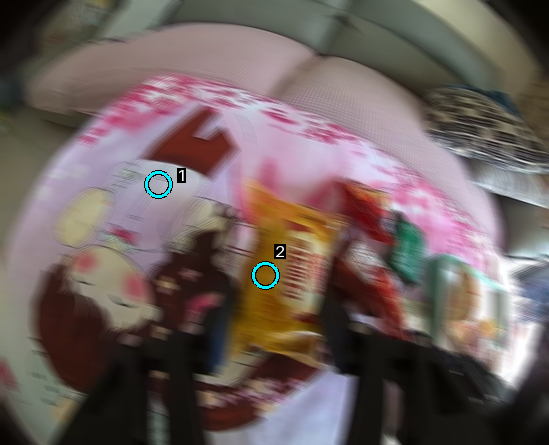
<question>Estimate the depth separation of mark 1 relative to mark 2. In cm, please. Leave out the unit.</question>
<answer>6.9</answer>
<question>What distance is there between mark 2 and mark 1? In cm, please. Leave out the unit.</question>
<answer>13.9</answer>
